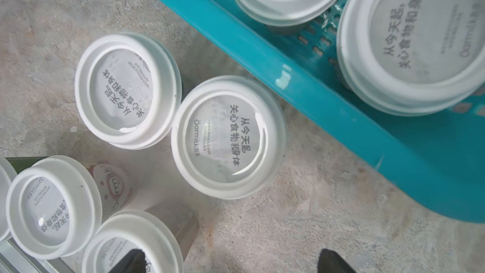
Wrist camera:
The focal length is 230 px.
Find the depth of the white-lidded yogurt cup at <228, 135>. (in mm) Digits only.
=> 144
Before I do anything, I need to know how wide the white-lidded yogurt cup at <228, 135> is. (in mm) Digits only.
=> 69
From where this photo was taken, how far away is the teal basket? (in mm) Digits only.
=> 97
